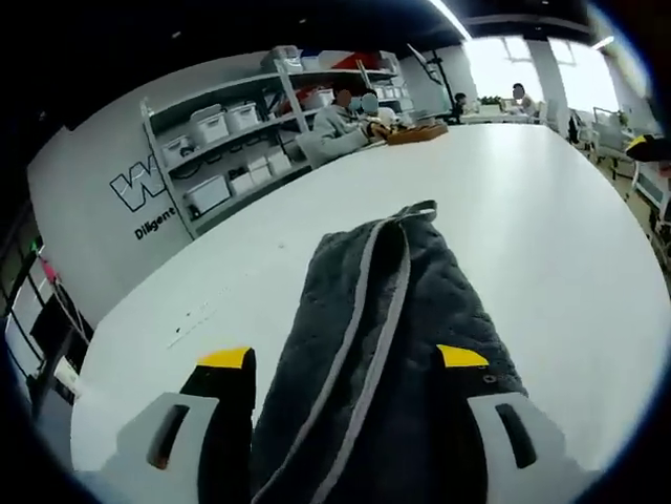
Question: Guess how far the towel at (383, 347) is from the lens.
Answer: about 10.5cm

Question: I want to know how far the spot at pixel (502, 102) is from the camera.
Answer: about 213.5cm

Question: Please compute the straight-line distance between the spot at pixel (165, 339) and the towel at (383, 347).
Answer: about 34.0cm

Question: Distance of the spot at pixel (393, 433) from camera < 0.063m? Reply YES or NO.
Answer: NO

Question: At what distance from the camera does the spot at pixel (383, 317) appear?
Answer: about 12.2cm

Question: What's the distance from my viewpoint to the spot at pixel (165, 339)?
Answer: about 24.8cm

